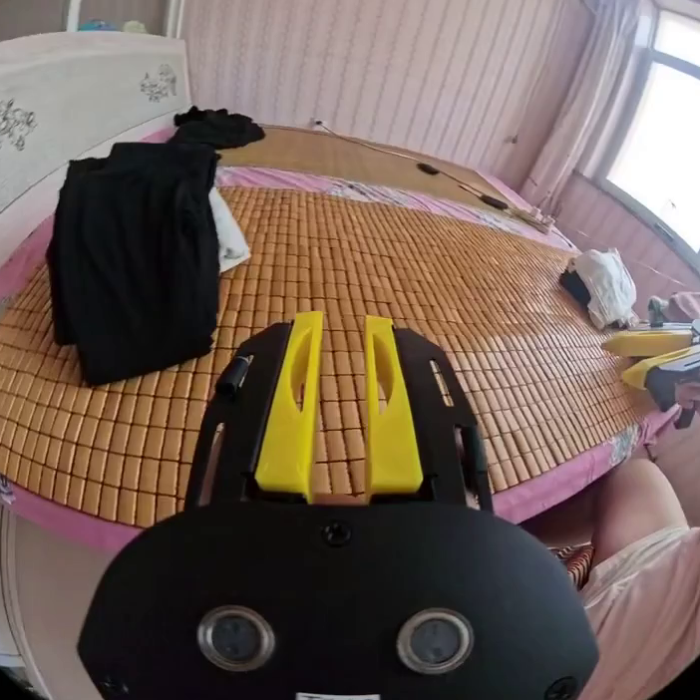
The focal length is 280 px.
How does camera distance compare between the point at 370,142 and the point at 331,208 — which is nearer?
the point at 331,208

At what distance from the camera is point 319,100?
140.9cm

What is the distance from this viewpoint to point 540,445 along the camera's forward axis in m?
0.426

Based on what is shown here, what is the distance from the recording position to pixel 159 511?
0.833 ft

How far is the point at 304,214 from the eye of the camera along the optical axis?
28.36 inches

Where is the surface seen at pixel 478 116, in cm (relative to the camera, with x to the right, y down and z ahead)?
(101.4, -176.5, 153.8)

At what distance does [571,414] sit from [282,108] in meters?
2.217

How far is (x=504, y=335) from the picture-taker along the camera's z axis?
600mm

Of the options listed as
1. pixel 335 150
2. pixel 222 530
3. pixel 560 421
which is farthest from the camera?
pixel 335 150

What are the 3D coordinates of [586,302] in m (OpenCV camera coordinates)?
(0.861, -0.142, 0.791)

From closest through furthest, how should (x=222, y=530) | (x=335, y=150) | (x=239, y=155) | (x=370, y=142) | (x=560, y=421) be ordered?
(x=222, y=530)
(x=560, y=421)
(x=239, y=155)
(x=335, y=150)
(x=370, y=142)

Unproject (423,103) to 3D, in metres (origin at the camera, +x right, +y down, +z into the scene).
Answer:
(0.542, -1.749, 1.470)

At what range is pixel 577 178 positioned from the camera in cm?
153.2

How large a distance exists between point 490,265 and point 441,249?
7.09 inches

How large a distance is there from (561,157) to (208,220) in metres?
2.548

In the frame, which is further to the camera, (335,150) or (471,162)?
(471,162)

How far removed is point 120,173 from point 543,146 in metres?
2.907

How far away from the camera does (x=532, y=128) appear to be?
1.566 meters

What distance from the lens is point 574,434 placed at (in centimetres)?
45.4

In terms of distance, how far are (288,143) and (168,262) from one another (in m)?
1.332

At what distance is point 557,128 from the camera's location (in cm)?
141.5

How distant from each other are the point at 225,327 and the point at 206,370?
0.288 feet

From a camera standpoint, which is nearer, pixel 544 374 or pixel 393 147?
pixel 544 374
